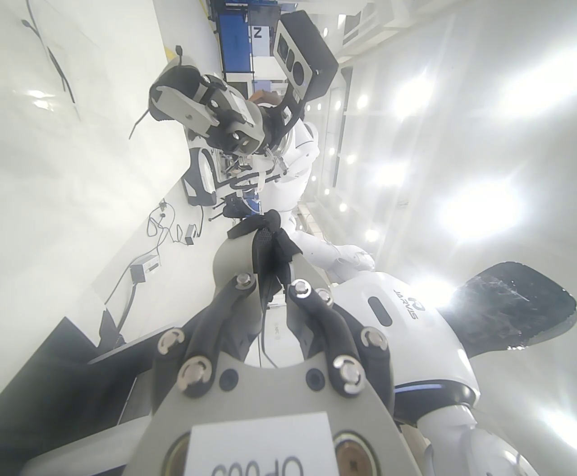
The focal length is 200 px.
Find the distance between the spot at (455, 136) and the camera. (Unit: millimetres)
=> Looks like 3433mm.
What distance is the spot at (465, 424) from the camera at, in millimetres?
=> About 337mm.
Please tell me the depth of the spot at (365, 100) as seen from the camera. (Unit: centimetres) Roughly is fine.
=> I'd estimate 490cm.
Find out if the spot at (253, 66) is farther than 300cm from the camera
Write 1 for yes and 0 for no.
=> 1
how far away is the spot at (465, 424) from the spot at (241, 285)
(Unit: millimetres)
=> Somewhere around 506mm.
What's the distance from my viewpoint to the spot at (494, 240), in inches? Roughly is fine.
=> Estimated at 122in.
